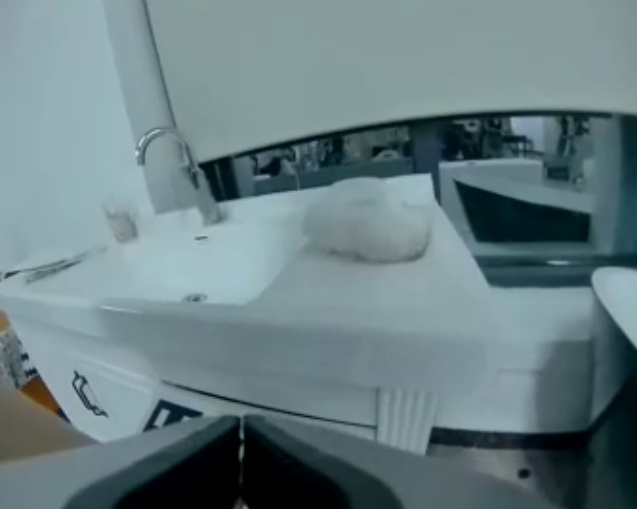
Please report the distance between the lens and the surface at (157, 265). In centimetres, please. The depth is 63.9 centimetres.
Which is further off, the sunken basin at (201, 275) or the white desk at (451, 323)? I'd go with the sunken basin.
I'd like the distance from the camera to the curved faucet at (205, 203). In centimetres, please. Depth: 64.6 centimetres.
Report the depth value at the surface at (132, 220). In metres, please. The depth is 0.800 metres.
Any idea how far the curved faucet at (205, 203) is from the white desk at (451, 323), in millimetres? Just about 610 millimetres.
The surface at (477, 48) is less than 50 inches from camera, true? yes
